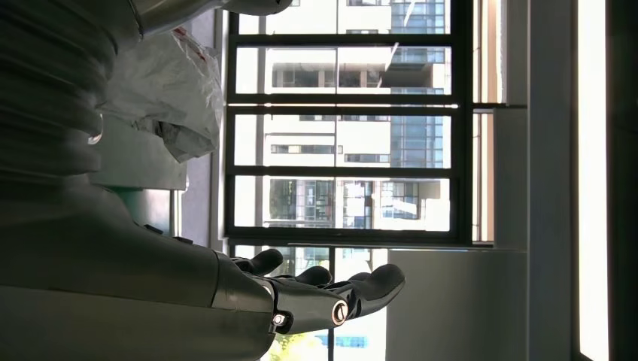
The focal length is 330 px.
- depth of the pale wall at (460, 301)
No need to be exact.
- 2.6 m
- In this photo, does the multi-storey building at (338, 204) lie less than 7 m from the point the shot was taken from?
- yes
- how far away is point (526, 176) from the pale wall at (460, 301)
No need to be exact.
- 1.2 m
